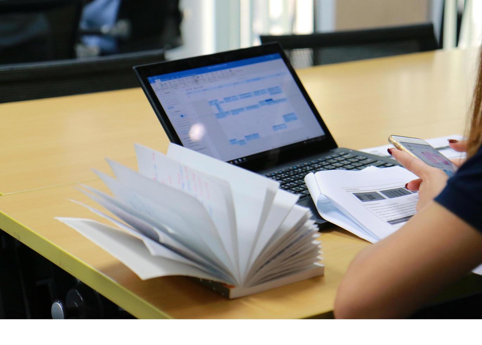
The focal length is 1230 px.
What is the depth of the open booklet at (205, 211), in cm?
175.5
